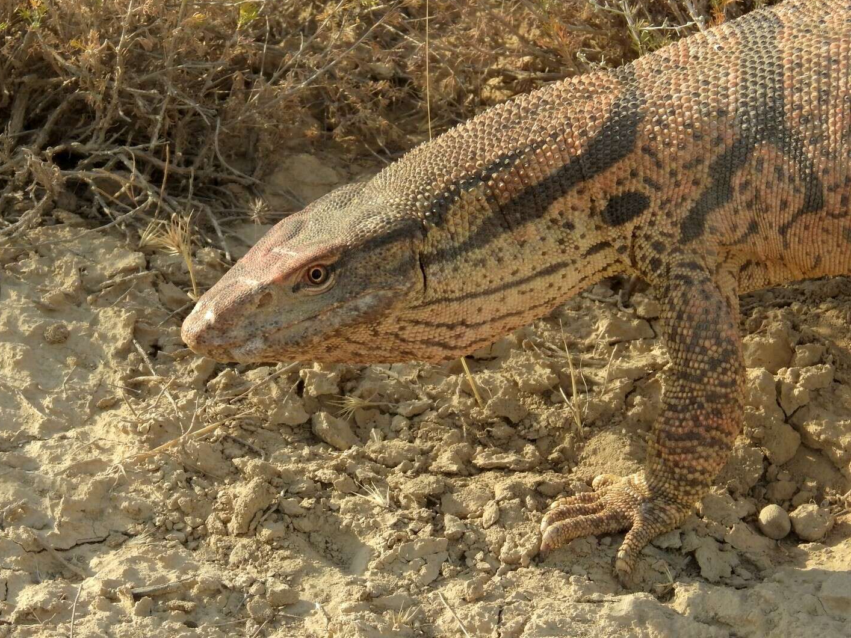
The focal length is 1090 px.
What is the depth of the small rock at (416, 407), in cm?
538.7
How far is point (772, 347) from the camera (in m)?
5.504
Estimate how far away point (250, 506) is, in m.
4.625
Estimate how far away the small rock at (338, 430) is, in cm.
519.1
